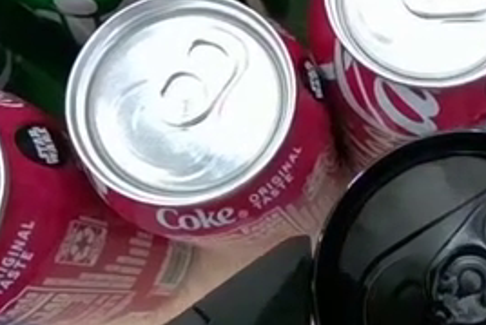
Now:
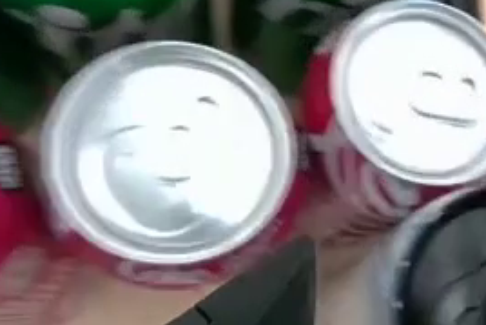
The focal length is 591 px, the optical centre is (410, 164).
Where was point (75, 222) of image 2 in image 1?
[107, 181]
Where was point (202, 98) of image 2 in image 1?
[196, 42]
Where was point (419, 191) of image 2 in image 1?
[436, 97]
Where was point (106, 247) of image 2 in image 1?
[137, 199]
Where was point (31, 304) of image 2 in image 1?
[113, 276]
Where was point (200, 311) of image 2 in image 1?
on the gripper
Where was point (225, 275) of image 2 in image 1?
[258, 212]
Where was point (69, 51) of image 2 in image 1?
hidden
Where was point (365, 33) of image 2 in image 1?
out of view
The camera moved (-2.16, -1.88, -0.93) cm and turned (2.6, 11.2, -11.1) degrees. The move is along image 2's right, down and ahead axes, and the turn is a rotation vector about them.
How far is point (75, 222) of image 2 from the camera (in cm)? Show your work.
In image 1: (107, 181)
Lens distortion: small
With the camera's turn undone = (107, 181) rotated by (-2.6, -11.2, 11.1) degrees = (-57, 133)
Disparity in x = -57 - 75 = -132 px
Pixels from centre = -57 - 410 = -467 px
Depth = (focal length * move right - pixels from centre * move ahead) / disparity = (591 * (-2.16) - (-467) * (-0.93)) / (-132) = (-1276.56 - 434.31) / (-132) = -1710.87 / (-132) = 13.0 cm
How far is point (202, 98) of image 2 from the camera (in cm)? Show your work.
In image 1: (196, 42)
Lens distortion: small
With the camera's turn undone = (196, 42) rotated by (-2.6, -11.2, 11.1) degrees = (86, 6)
Disparity in x = 86 - 202 = -116 px
Pixels from centre = 86 - 410 = -324 px
Depth = (focal length * move right - pixels from centre * move ahead) / disparity = (591 * (-2.16) - (-324) * (-0.93)) / (-116) = (-1276.56 - 301.32) / (-116) = -1577.88 / (-116) = 13.6 cm
